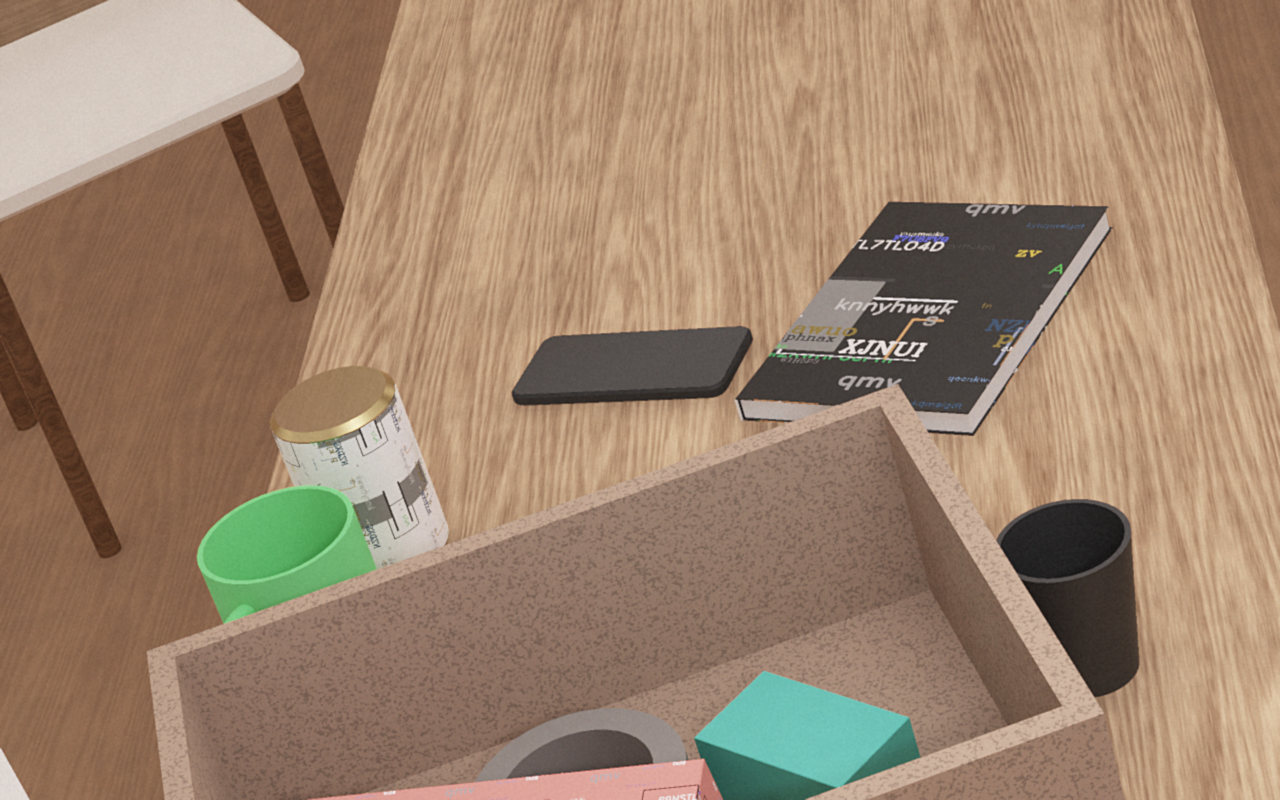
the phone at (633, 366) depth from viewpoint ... 5.9 ft
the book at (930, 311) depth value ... 5.7 ft
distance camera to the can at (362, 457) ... 5.3 ft
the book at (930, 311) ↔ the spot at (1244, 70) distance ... 6.4 ft
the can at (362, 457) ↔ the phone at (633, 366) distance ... 0.8 ft
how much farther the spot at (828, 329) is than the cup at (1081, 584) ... 1.2 ft
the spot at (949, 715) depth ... 4.7 ft
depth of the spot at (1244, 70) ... 11.7 ft
